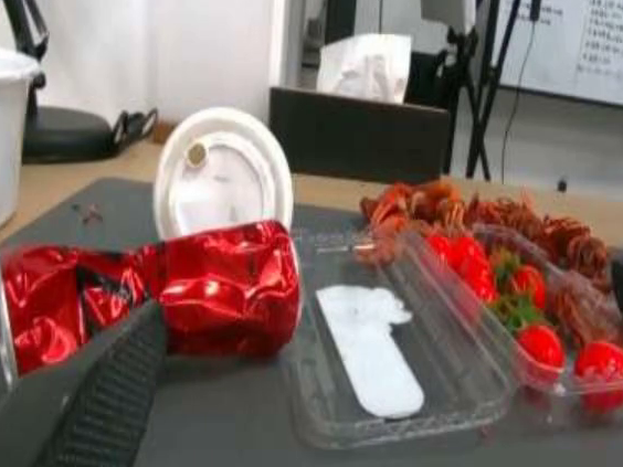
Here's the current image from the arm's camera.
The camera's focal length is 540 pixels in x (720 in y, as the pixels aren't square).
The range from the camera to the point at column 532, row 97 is 265.8 centimeters.
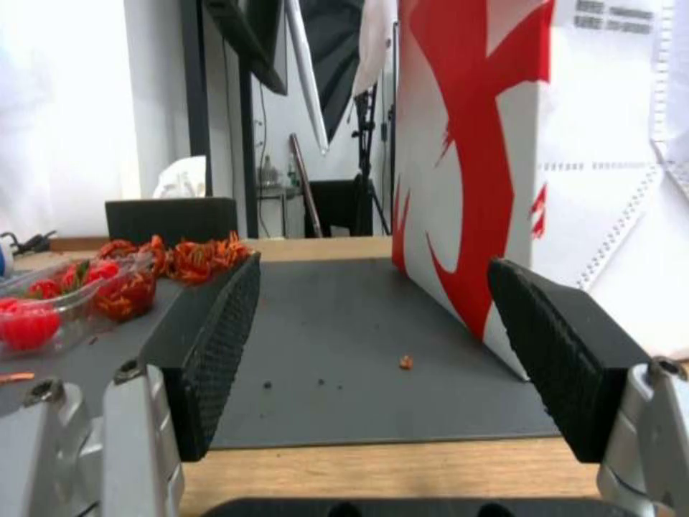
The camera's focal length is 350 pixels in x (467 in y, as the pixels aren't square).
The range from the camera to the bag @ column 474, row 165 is 24.8 centimeters.
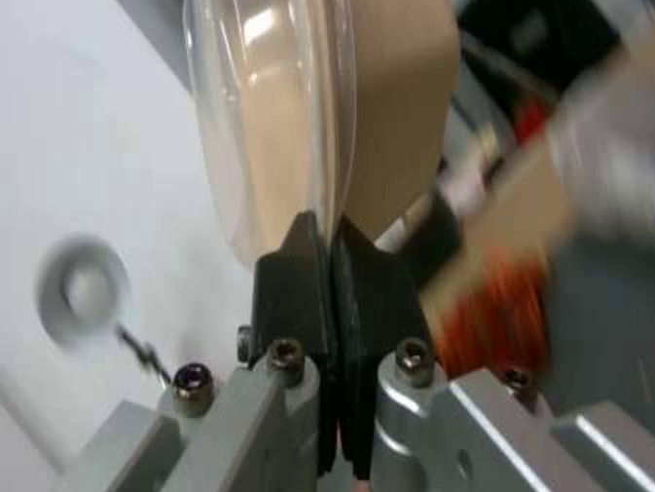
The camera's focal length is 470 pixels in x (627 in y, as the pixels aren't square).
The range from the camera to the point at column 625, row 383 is 34.2 centimeters.
